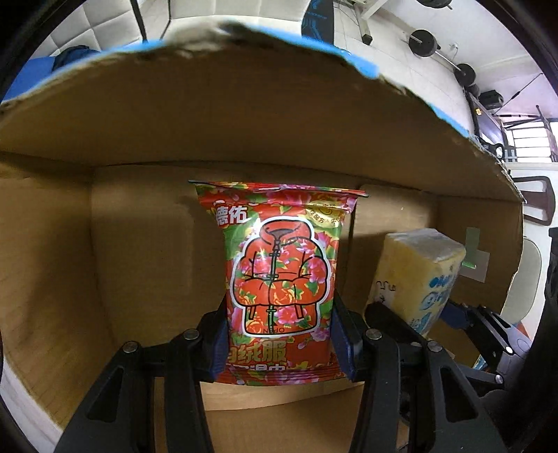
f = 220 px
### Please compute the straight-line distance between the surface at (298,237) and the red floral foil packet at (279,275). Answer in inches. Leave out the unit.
0.7

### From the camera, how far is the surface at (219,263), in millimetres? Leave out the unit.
131

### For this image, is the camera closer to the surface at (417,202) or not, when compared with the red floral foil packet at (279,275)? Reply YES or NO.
NO

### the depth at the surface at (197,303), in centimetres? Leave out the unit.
13.0

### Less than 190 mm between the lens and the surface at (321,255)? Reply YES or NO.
YES

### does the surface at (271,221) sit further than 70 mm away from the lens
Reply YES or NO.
YES

